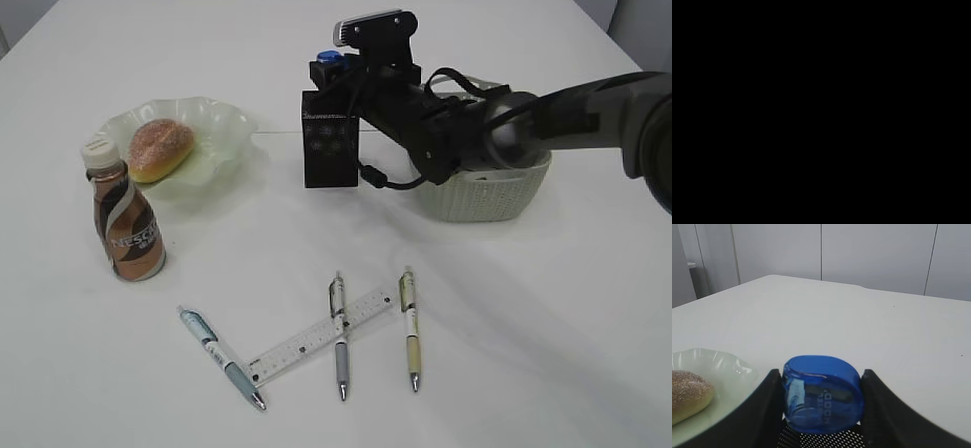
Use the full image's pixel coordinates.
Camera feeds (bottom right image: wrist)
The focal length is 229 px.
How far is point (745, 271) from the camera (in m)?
1.139
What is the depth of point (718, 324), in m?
0.567
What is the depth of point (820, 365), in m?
0.107
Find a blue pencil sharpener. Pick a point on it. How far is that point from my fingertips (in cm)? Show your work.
Where the fingertips would meet: pixel (820, 375), depth ≈ 12.1 cm
Blue pencil sharpener: pixel (822, 394), depth ≈ 10.3 cm
Ahead = object depth - fingertip depth = 10.3 - 12.1 = -1.8 cm
Right of the fingertips ≈ 0.1 cm
Down from the fingertips ≈ 0.5 cm
Distance = √(ahead² + right² + down²) = √((-1.8)² + 0.1² + 0.5²) = 1.9 cm
